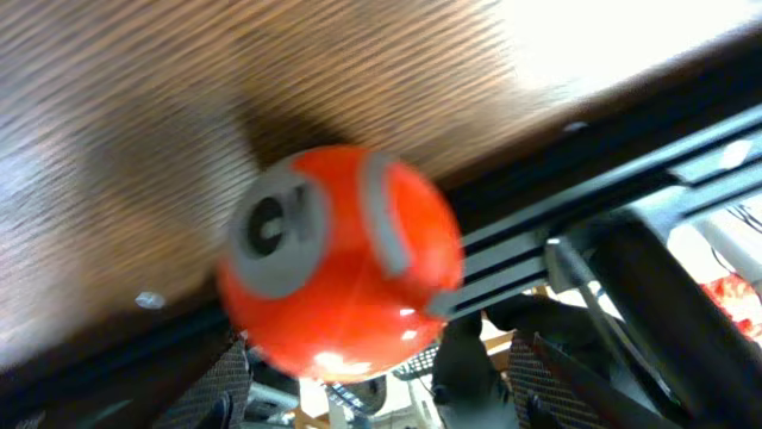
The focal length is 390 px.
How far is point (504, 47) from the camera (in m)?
0.097
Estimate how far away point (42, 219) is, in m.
0.106
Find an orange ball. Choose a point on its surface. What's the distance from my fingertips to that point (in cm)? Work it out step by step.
Where the fingertips would meet: pixel (379, 352), depth ≈ 9.5 cm
Orange ball: pixel (342, 257), depth ≈ 7.4 cm
Forward = object depth - fingertip depth = 7.4 - 9.5 = -2.1 cm
Right of the fingertips ≈ -0.7 cm
Down from the fingertips ≈ -2.6 cm
Total distance = √(forward² + right² + down²) = √((-2.1)² + (-0.7)² + (-2.6)²) = 3.4 cm
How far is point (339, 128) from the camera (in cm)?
10.5
